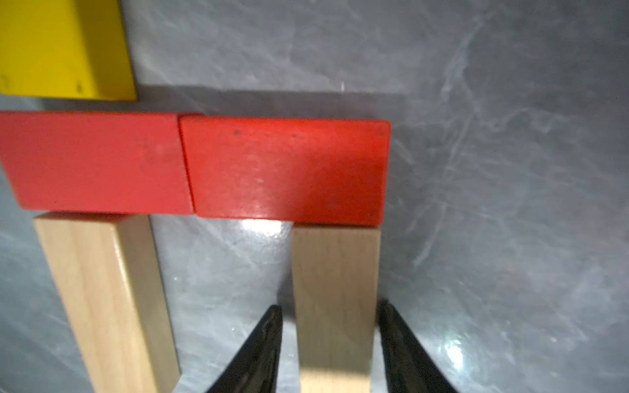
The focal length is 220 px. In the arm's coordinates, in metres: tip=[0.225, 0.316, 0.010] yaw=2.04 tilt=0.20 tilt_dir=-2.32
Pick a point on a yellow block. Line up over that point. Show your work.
Yellow block: at (64, 56)
Spot straight below the gripper: (322, 318)
Error right in the image ≈ -0.070 m
Error up in the image ≈ 0.092 m
Image right, in the arm's axes = (cos(yaw), sin(yaw)) = (cos(2.04), sin(2.04)) = (-0.452, 0.892)
Image up, in the arm's axes = (-sin(yaw), cos(yaw)) = (-0.892, -0.452)
Move = error right × image right + error up × image up = -0.070 × (-0.452, 0.892) + 0.092 × (-0.892, -0.452) = (-0.050, -0.104) m
Target = tip + move = (0.225, 0.316) + (-0.050, -0.104) = (0.175, 0.212) m
Distance to move = √((-0.050)² + (-0.104)²) = 0.115 m
Already lined up (within 0.02 m)? 0.115 ≥ 0.02, so no
